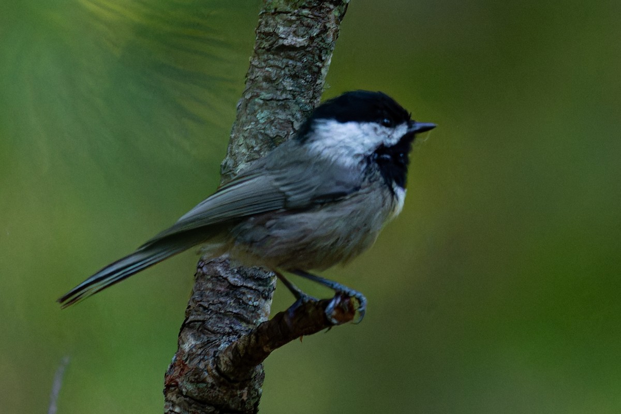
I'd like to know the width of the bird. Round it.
6 cm
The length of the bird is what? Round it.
13 cm
